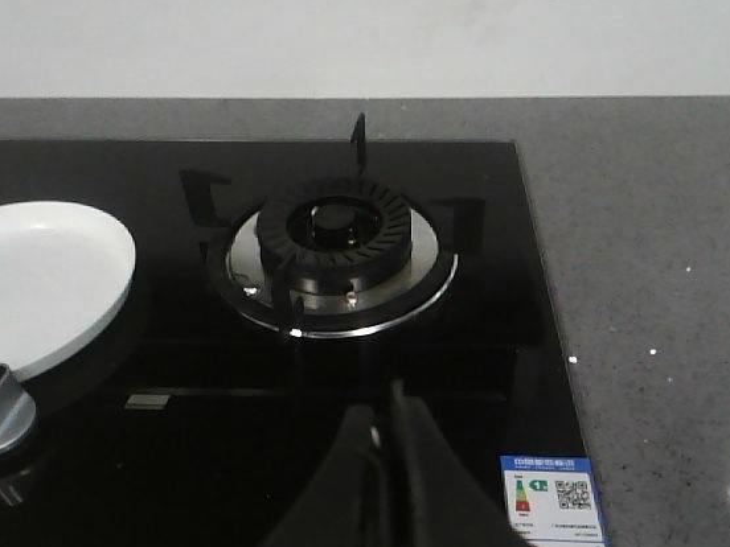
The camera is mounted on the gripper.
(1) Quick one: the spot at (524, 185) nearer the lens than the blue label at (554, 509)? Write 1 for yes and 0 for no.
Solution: 0
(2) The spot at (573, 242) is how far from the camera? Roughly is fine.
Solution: I'd estimate 49 cm.
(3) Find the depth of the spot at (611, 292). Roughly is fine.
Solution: Around 44 cm.
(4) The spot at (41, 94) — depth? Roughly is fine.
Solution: About 71 cm from the camera.
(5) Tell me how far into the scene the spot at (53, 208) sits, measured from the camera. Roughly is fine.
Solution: The depth is 50 cm.
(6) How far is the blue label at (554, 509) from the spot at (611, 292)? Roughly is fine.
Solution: Somewhere around 18 cm.
